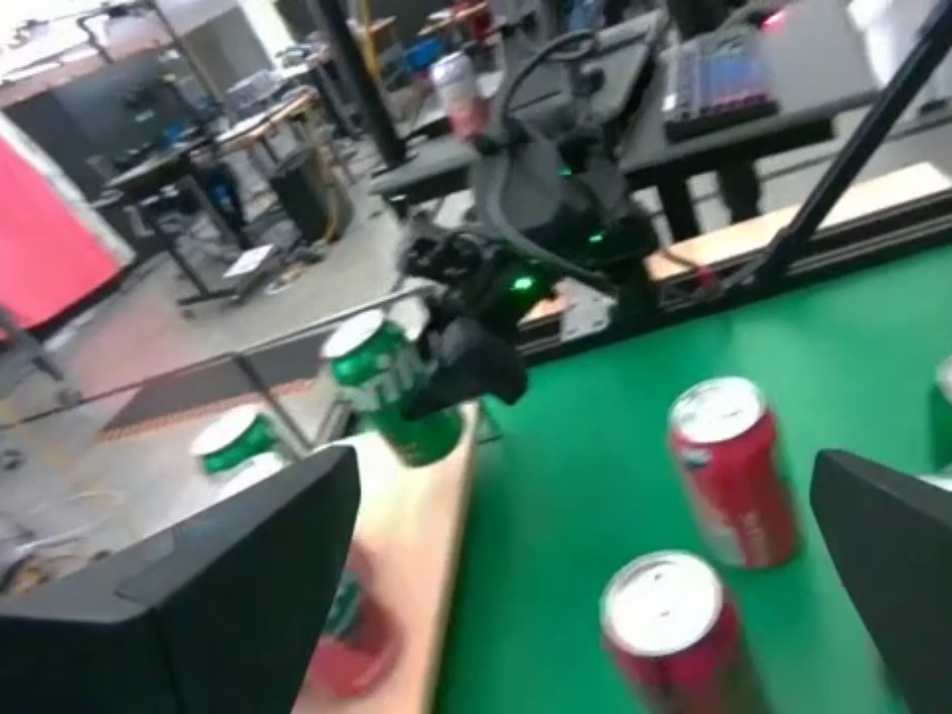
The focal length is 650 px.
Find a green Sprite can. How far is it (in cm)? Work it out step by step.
Location: (379, 373)
Edges: (345, 321), (440, 459)
Apparent size = sqrt((440 - 345)**2 + (459 - 321)**2) = 168 px
True size ~ 12.9 cm
Depth = focal length * true size / apparent size = 650 * 12.9 / 168 = 49.9 cm
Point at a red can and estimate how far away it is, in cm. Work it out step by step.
Location: (724, 435)
Edges: (687, 484), (776, 466)
Apparent size = sqrt((776 - 687)**2 + (484 - 466)**2) = 91 px
True size ~ 5.3 cm
Depth = focal length * true size / apparent size = 650 * 5.3 / 91 = 37.9 cm
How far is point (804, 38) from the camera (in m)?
1.058
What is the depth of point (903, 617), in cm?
8.5
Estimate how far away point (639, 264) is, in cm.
66.5
